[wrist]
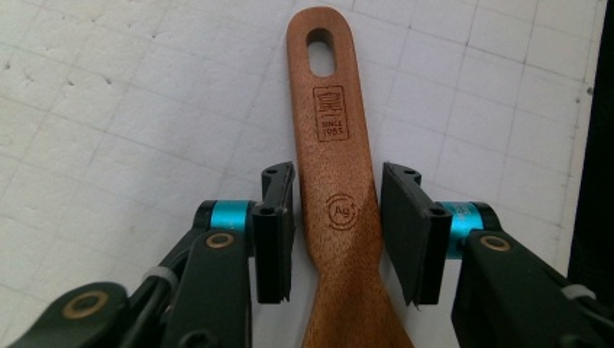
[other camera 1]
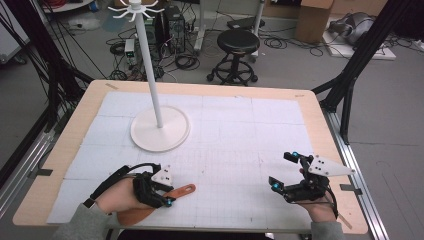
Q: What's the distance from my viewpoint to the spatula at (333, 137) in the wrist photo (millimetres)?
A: 108 mm
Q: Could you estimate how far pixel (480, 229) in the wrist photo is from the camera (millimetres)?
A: 73 mm
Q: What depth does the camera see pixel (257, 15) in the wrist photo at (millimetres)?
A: 126 mm
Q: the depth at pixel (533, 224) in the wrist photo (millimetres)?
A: 111 mm
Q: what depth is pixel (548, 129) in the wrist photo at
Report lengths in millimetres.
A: 119 mm
